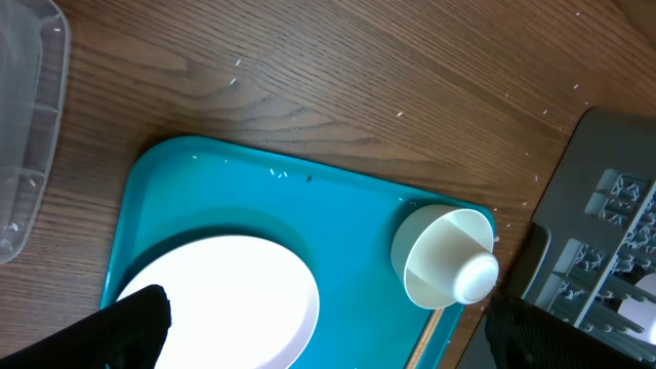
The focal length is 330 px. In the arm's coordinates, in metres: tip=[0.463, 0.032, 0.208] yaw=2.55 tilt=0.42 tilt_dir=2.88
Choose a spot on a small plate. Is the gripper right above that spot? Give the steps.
Small plate: pixel (238, 282)
Where the gripper would land: (231, 153)
Offset right in the image: about -0.004 m
Offset up in the image: about -0.121 m
Image right, in the arm's axes = (cos(yaw), sin(yaw)) = (cos(2.55), sin(2.55)) = (-0.830, 0.558)
Image up, in the arm's axes = (-sin(yaw), cos(yaw)) = (-0.558, -0.830)
Move = offset right * image right + offset up * image up = -0.004 * (-0.830, 0.558) + (-0.121) * (-0.558, -0.830) = (0.071, 0.098) m
Target = tip + move = (0.463, 0.032) + (0.071, 0.098) = (0.534, 0.130) m
Length of the move = sqrt(0.071^2 + 0.098^2) = 0.121 m
Lined up (within 0.02 m)? 0.121 >= 0.02, so no
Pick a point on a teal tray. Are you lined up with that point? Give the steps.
Teal tray: pixel (210, 188)
Where the gripper would land: (231, 153)
Offset right in the image: about -0.019 m
Offset up in the image: about -0.029 m
Image right, in the arm's axes = (cos(yaw), sin(yaw)) = (cos(2.55), sin(2.55)) = (-0.830, 0.558)
Image up, in the arm's axes = (-sin(yaw), cos(yaw)) = (-0.558, -0.830)
Move = offset right * image right + offset up * image up = -0.019 * (-0.830, 0.558) + (-0.029) * (-0.558, -0.830) = (0.032, 0.013) m
Target = tip + move = (0.463, 0.032) + (0.032, 0.013) = (0.495, 0.045) m
Length of the move = sqrt(0.032^2 + 0.013^2) = 0.035 m
Lined up (within 0.02 m)? 0.035 >= 0.02, so no
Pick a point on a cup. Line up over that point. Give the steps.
Cup: pixel (445, 264)
Where the gripper would land: (231, 153)
Offset right in the image: about 0.181 m
Offset up in the image: about -0.110 m
Image right, in the arm's axes = (cos(yaw), sin(yaw)) = (cos(2.55), sin(2.55)) = (-0.830, 0.558)
Image up, in the arm's axes = (-sin(yaw), cos(yaw)) = (-0.558, -0.830)
Move = offset right * image right + offset up * image up = 0.181 * (-0.830, 0.558) + (-0.110) * (-0.558, -0.830) = (-0.089, 0.192) m
Target = tip + move = (0.463, 0.032) + (-0.089, 0.192) = (0.374, 0.224) m
Length of the move = sqrt((-0.089)^2 + 0.192^2) = 0.212 m
Lined up to begin with (within 0.02 m)? 0.212 >= 0.02, so no
